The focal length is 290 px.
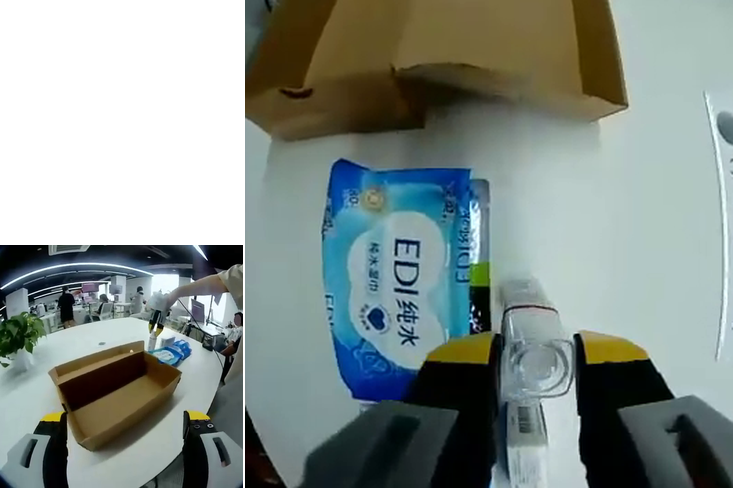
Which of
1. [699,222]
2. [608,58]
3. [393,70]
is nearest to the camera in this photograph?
[393,70]

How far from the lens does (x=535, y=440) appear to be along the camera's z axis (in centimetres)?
16.6

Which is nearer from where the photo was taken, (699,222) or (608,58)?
(608,58)

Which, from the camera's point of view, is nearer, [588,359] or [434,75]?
[588,359]

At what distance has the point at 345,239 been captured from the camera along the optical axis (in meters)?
0.190

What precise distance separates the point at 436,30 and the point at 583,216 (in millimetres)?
176

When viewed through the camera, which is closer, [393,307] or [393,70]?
[393,70]

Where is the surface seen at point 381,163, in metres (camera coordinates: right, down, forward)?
(-0.092, -0.065, 0.227)

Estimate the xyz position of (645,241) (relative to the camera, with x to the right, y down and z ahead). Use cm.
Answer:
(13.0, 0.1, 21.7)

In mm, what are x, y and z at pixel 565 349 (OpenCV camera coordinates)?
(28, 41, 103)

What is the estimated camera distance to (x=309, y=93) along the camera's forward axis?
148 millimetres

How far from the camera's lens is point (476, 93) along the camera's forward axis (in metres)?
0.223

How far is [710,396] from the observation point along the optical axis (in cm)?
21.3

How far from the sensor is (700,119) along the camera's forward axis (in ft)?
0.700

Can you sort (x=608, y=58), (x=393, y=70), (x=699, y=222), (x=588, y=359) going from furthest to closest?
(x=699, y=222) > (x=608, y=58) > (x=393, y=70) > (x=588, y=359)

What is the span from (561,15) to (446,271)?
24.6 centimetres

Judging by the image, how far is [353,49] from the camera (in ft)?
0.743

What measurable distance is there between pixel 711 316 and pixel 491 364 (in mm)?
247

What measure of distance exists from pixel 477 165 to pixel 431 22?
116 millimetres

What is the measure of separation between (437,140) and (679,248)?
23.0cm

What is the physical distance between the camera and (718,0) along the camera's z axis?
0.206m

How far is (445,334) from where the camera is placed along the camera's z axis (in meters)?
0.189

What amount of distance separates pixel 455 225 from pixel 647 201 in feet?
0.522
